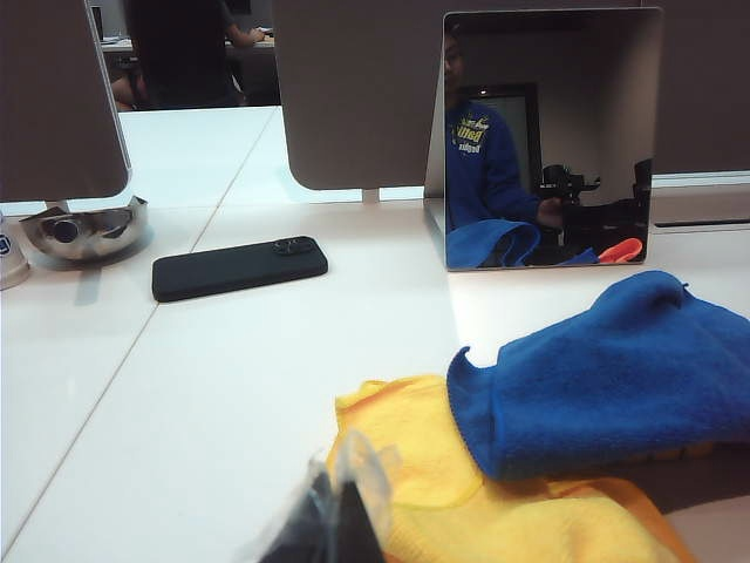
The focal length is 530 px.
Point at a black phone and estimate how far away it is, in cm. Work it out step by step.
Pixel: (196, 275)
Endpoints: (152, 282), (323, 253)
Span in pixels = √((323 - 152)² + (282 - 253)²) = 173 px
Real span ≈ 16.2 cm
Depth = focal length × real span / span in pixels = 530 × 16.2 / 173 = 49.6 cm
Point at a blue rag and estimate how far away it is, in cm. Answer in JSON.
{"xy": [641, 374], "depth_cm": 26.9}
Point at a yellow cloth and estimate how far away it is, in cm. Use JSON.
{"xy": [454, 515], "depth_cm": 23.4}
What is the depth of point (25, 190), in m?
0.656
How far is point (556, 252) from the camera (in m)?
0.522
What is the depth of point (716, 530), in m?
0.263
